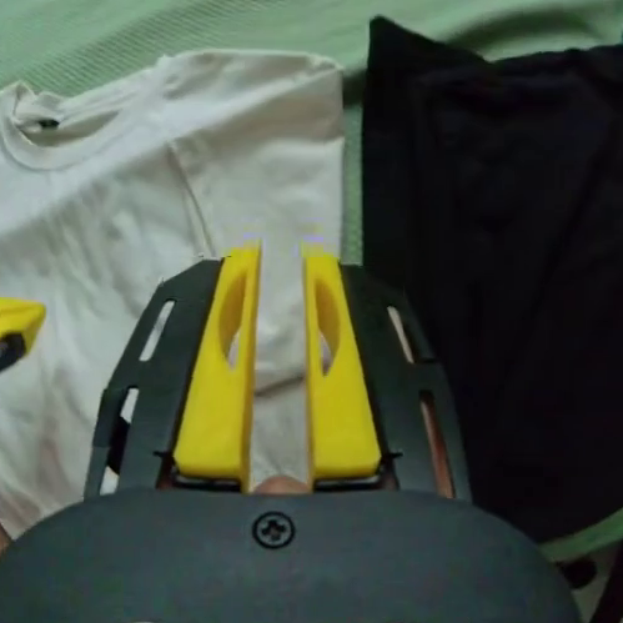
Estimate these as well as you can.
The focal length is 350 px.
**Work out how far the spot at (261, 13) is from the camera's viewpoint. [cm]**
about 26 centimetres

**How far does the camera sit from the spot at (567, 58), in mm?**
about 220 millimetres

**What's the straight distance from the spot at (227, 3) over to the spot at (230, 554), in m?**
about 0.40 metres

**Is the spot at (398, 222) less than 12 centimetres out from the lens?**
no

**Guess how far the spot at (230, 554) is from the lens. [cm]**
about 5 centimetres

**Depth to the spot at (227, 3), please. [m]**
about 0.25 metres

